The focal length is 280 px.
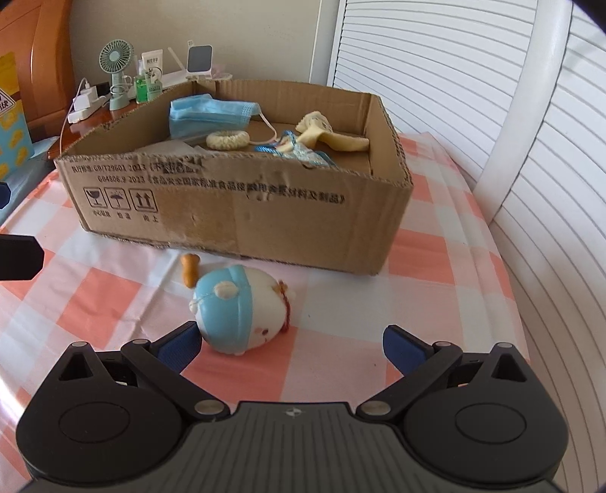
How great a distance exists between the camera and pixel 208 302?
123 mm

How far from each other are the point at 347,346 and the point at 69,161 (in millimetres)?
228

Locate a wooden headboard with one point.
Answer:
(41,57)

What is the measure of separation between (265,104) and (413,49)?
35.8 cm

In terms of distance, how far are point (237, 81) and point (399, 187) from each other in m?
0.30

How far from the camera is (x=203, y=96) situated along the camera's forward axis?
0.29m

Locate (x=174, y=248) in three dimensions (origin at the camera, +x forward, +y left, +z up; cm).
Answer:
(19.9, 9.0, 0.9)

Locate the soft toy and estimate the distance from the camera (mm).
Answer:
(239, 309), 123 mm

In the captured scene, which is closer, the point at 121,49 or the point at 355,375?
the point at 355,375

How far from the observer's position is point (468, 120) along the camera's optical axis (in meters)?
0.34

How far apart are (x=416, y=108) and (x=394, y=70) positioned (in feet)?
0.43

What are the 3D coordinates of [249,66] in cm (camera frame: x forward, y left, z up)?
(78.3, 15.0, 65.2)

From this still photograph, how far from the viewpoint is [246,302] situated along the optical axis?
123mm

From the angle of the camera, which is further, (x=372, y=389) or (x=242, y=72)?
(x=242, y=72)

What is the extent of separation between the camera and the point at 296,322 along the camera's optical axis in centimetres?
16.9

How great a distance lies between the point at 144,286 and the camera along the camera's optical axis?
0.17 meters

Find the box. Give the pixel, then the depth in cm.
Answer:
(242,212), 16.3 cm

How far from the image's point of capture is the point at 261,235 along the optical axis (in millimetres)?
175

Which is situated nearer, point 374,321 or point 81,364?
point 81,364

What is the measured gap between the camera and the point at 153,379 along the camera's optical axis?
0.06m
